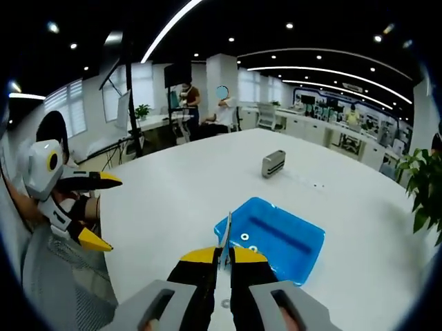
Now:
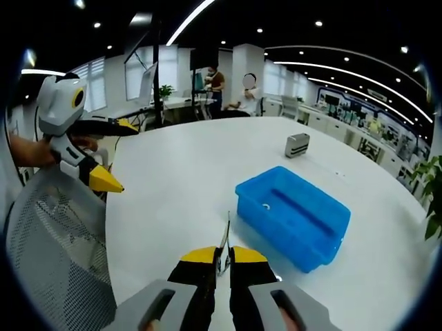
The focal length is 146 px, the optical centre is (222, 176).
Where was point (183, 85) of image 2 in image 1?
[160, 102]
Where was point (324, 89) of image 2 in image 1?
[299, 90]
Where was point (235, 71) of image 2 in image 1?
[210, 82]
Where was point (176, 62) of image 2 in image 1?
[151, 79]
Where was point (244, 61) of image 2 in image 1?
[218, 71]
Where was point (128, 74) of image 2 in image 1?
[105, 95]
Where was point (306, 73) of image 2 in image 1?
[280, 76]
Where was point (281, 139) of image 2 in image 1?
[258, 157]
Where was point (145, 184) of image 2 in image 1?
[134, 225]
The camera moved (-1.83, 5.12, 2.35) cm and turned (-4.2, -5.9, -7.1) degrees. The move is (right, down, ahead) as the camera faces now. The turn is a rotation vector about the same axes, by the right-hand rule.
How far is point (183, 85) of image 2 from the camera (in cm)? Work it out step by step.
Same point in image 1: (160, 102)
Lens distortion: too large to triangulate
Depth ≈ 387.9 cm
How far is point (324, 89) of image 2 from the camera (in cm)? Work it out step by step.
Same point in image 1: (299, 90)
Lens distortion: too large to triangulate
Depth ≈ 437.1 cm
